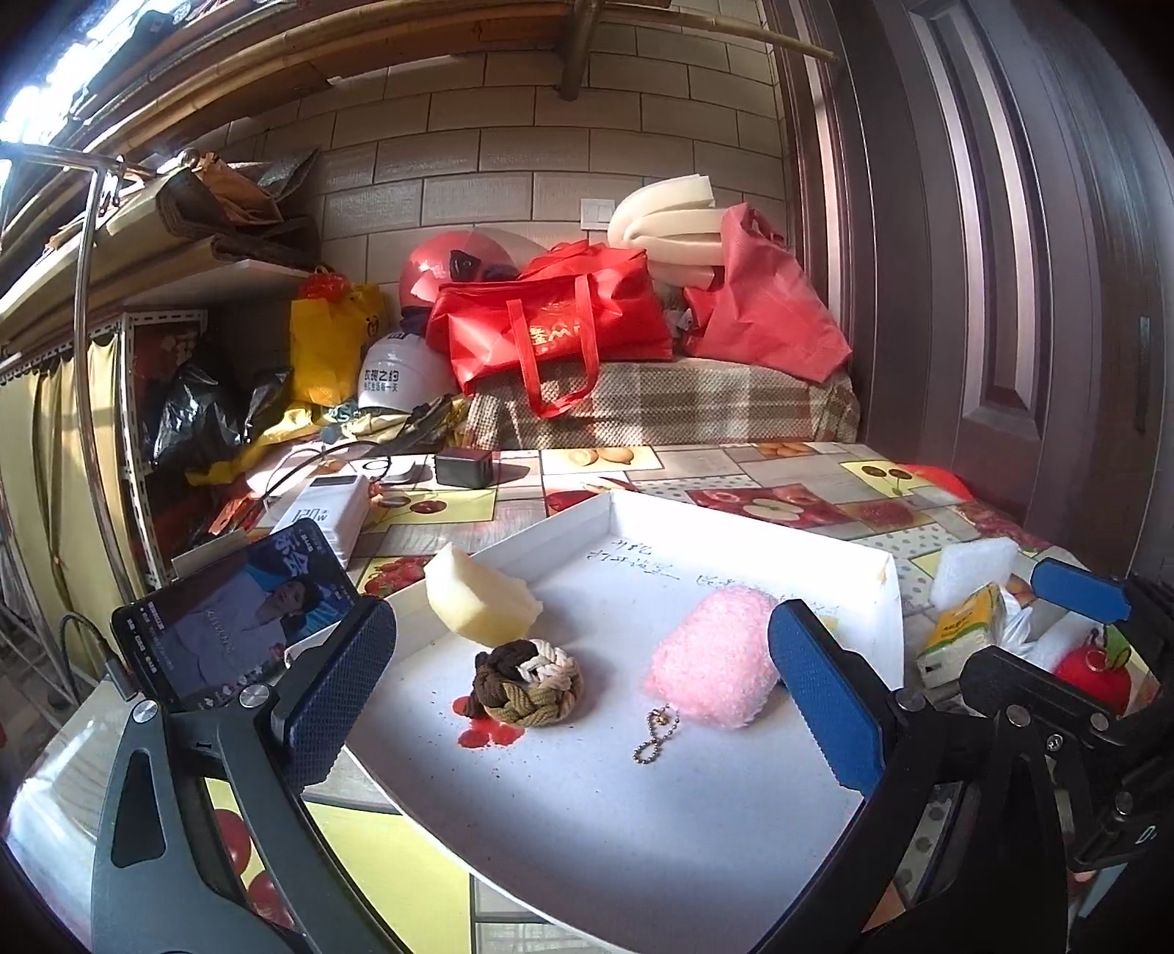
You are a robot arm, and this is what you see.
- If the arm reached for the image centre instead of the phone, which way would it need to shift to reach the phone, right or left?
- left
- From the camera's view, which way should the pink fluffy plush not be slid if it is meant to get closer to the pale foam chunk sideways: right or left?
- right
- Which edge of the image, left or right, should be trimmed inward to remove the phone while keeping the pink fluffy plush?
- left
